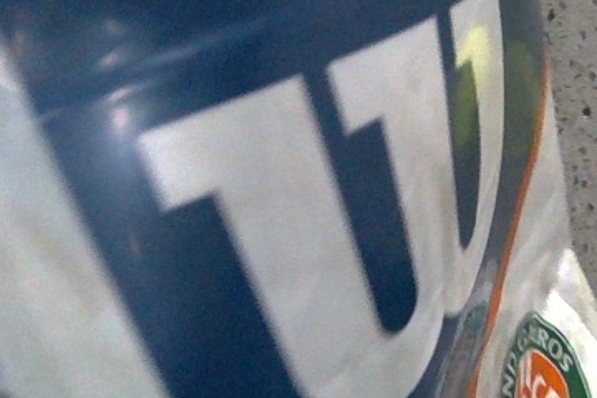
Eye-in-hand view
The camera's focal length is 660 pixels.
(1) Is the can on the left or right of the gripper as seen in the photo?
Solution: Left.
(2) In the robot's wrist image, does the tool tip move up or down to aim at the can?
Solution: Up.
